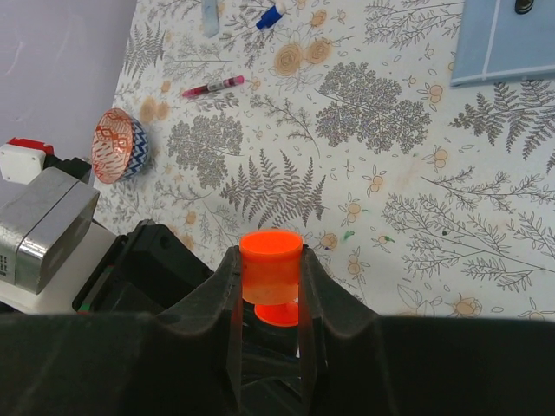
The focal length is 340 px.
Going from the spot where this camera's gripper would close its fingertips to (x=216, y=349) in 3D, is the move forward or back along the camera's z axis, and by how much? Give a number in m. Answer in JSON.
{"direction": "back", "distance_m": 0.079}

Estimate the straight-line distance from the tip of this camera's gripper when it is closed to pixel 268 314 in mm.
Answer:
35

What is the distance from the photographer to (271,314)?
0.542ft

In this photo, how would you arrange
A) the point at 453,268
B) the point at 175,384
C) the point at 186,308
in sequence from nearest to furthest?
the point at 175,384
the point at 186,308
the point at 453,268

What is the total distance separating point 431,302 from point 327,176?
159 millimetres

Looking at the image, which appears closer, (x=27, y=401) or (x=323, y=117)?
(x=27, y=401)

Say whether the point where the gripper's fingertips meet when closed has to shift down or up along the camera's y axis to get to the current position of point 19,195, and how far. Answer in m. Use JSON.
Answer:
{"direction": "up", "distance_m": 0.026}

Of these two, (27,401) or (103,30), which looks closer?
(27,401)

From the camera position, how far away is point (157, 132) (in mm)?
545

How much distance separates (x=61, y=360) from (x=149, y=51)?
0.641 meters

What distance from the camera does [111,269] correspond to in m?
0.175

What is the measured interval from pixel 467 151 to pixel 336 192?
12.6 centimetres

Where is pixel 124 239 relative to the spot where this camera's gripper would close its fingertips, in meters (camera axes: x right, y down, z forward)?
(-0.087, -0.003, 0.047)

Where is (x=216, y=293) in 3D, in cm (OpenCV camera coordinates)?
(-1.7, 2.2, 9.3)

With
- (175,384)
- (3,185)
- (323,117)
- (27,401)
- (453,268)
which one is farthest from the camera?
(3,185)

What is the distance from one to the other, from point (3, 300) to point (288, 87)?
0.341 metres

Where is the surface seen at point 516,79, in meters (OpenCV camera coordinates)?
(0.193, -0.107, 0.272)

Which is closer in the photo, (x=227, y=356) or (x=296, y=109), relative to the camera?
(x=227, y=356)

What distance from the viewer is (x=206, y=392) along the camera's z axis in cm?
6.5

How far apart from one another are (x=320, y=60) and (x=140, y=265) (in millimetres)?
302

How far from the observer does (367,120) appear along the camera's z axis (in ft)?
1.127

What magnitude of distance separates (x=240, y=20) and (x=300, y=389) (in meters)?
0.466

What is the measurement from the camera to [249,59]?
1.442 feet

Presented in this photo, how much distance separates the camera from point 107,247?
18.7 cm

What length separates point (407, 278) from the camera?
1.029ft

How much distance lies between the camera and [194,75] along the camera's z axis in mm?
500

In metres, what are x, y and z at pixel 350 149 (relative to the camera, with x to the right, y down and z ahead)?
(0.075, -0.064, 0.353)
